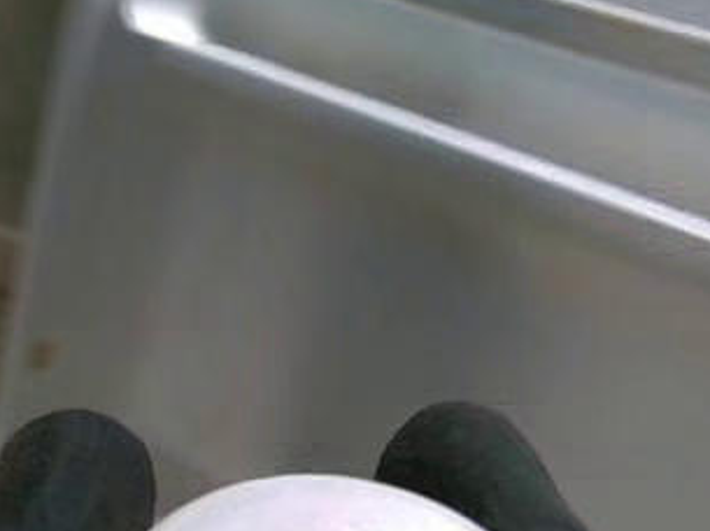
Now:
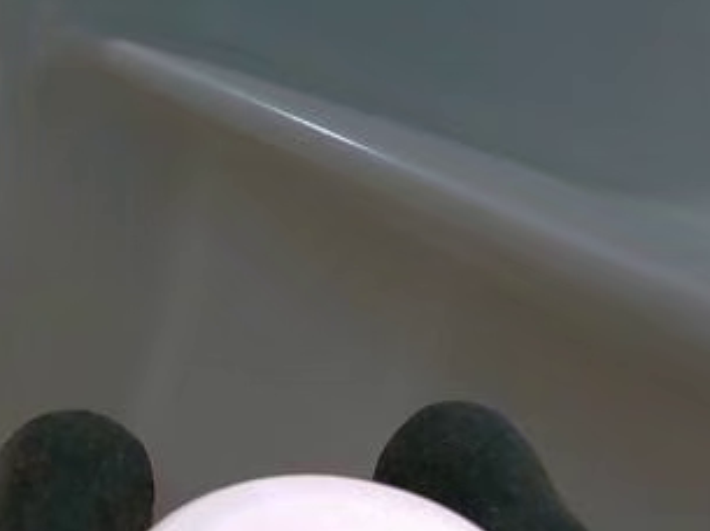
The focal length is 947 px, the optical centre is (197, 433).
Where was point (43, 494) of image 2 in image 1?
on the gripper
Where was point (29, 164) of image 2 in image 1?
out of view
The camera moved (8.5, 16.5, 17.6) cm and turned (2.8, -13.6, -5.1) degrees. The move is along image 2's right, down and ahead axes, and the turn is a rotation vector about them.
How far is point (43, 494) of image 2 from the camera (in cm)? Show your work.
Same point in image 1: it moves with the camera, so can't triangulate
Depth by eye ≈ 7.9 cm
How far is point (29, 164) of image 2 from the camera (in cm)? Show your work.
Same point in image 1: out of view, so can't triangulate
Depth by eye ≈ 29.9 cm
